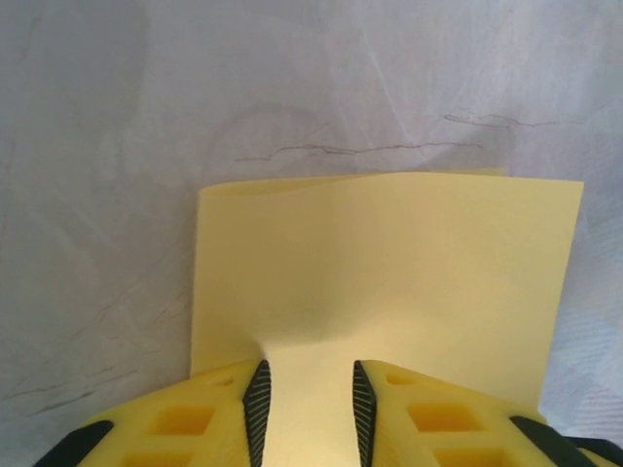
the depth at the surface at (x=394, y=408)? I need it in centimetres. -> 6.5 centimetres
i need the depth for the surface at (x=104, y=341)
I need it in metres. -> 0.069 metres
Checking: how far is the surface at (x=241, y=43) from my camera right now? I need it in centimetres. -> 6.4 centimetres
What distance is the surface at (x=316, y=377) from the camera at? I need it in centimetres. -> 10.4 centimetres
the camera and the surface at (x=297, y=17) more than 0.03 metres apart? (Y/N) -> Y
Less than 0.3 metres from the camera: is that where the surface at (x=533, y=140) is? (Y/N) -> Y
